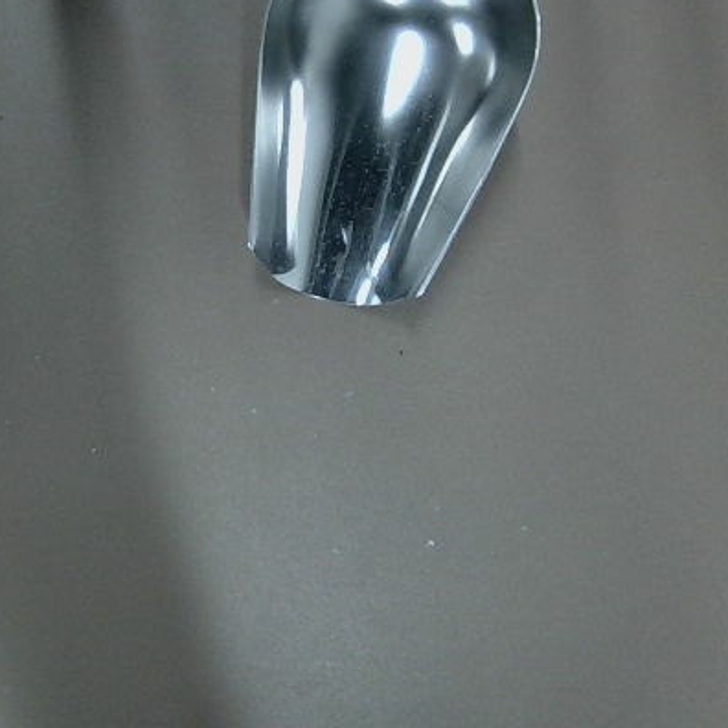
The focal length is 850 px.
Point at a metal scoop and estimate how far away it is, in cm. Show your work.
Pixel: (399, 30)
Edge pixels: (261, 60), (528, 86)
Size in pixels = sqrt((528 - 261)**2 + (86 - 60)**2) = 268 px
Actual size ~ 9.6 cm
Depth = focal length * actual size / size in pixels = 850 * 9.6 / 268 = 30.4 cm
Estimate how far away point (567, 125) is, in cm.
33.9
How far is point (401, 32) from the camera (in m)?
0.306
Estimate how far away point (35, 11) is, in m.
0.335
